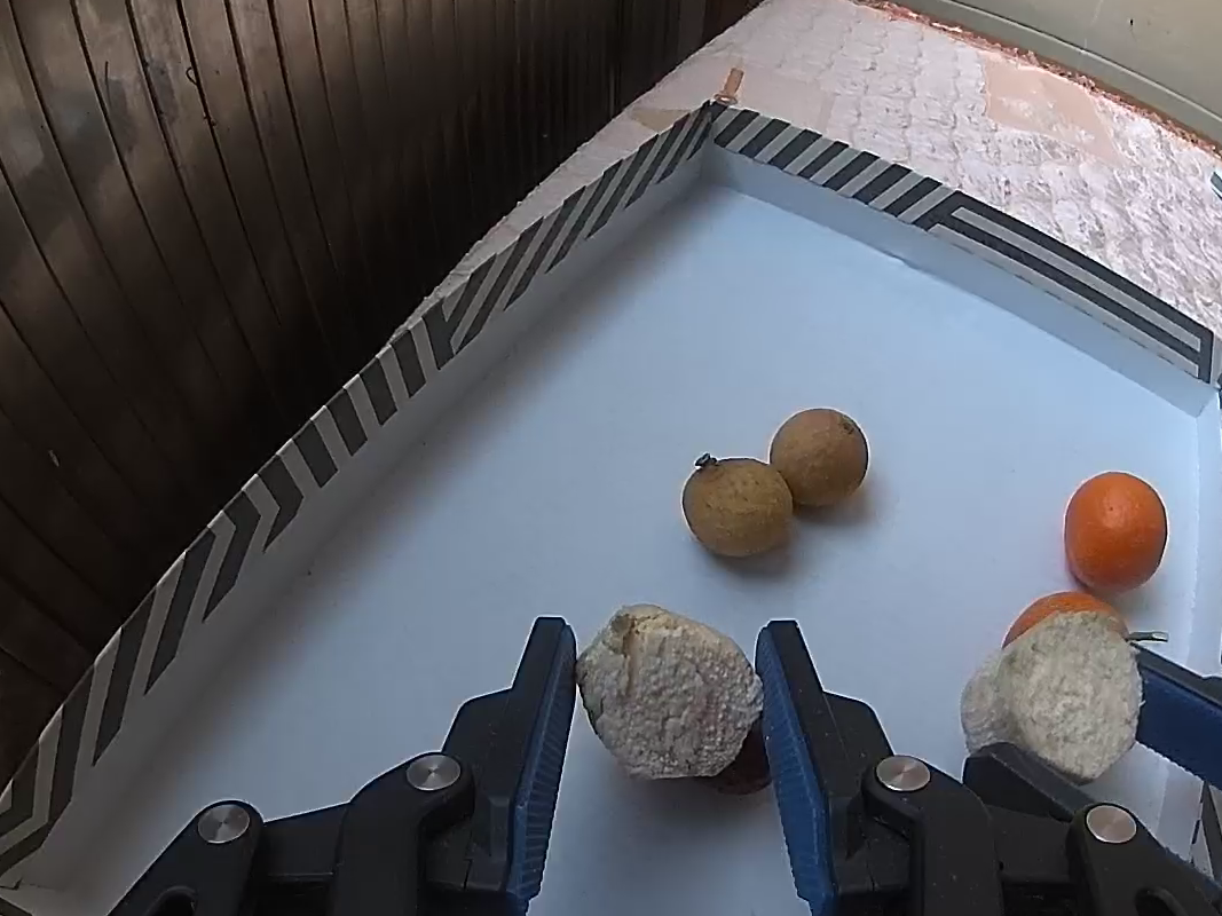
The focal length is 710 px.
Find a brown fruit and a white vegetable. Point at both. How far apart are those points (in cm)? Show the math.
Brown fruit: at (738, 505), depth ≈ 15.2 cm
White vegetable: at (668, 691), depth ≈ 10.9 cm
Difference across the image ≈ 3.2 cm
Depth difference = 15.2 − 10.9 = 4.3 cm
Total distance = √(difference across the image² + depth difference²) = √(3.2² + 4.3²) = 5.4 cm
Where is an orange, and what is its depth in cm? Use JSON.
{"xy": [1113, 515], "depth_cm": 14.9}
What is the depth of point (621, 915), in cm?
11.9
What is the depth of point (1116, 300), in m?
0.205
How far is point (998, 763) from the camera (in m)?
0.099
